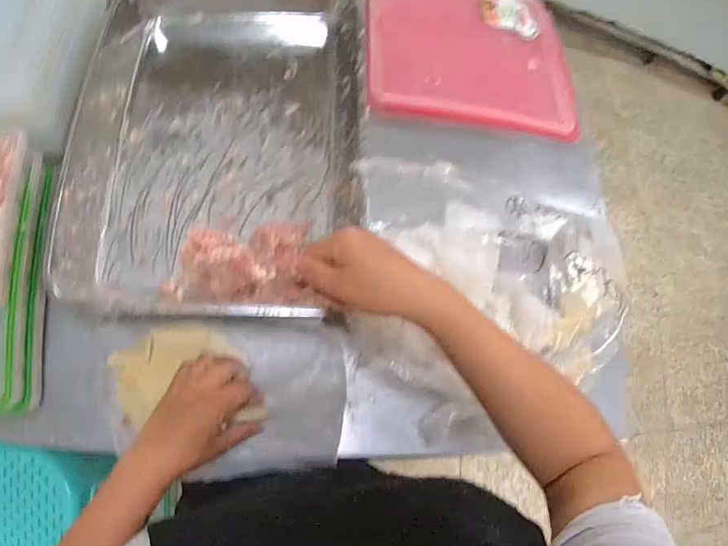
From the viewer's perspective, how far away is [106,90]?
53.2 cm

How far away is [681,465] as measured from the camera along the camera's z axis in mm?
1434

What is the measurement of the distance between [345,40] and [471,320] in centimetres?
41.9

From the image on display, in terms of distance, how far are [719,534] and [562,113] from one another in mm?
1817

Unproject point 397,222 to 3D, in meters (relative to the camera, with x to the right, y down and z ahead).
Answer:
(0.035, -0.054, 0.533)

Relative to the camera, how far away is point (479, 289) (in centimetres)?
52.3

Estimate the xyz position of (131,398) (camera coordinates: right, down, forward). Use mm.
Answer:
(-243, 127, 469)

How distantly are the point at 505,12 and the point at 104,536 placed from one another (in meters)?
0.876

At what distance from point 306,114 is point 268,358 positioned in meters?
0.307

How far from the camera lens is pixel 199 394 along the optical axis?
0.417 m

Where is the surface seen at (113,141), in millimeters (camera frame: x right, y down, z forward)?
(-304, -171, 548)

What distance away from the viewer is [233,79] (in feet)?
1.992

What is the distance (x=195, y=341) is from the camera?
49.9 centimetres

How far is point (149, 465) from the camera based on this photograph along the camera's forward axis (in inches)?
14.74

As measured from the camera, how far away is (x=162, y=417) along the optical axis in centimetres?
40.0

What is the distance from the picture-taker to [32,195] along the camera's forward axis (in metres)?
0.453
